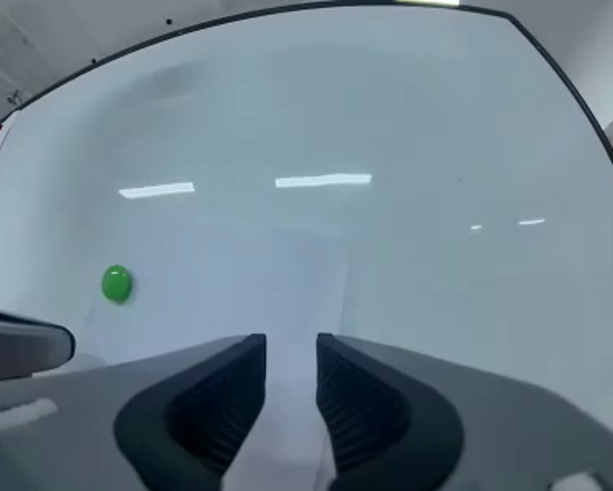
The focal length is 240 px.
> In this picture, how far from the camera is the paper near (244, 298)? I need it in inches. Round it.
7in
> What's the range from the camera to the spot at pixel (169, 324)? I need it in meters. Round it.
0.16m
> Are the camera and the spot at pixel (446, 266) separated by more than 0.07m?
yes
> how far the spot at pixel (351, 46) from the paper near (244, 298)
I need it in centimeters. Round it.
29cm
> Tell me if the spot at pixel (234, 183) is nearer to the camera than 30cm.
yes
